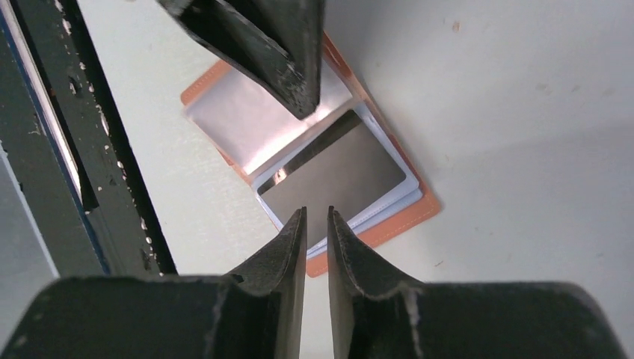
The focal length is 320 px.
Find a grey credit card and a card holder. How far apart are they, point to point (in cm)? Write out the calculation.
Grey credit card: at (342, 172), depth: about 20.3 cm
Card holder: at (377, 224), depth: about 21.4 cm
Gap across the image: about 4.2 cm
Depth gap = 21.4 - 20.3 = 1.1 cm
Total distance = sqrt(gap across the image^2 + depth gap^2) = sqrt(4.2^2 + 1.1^2) = 4.3 cm
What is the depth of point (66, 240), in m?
0.293
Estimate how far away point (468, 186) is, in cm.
19.5
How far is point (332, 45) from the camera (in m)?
0.196
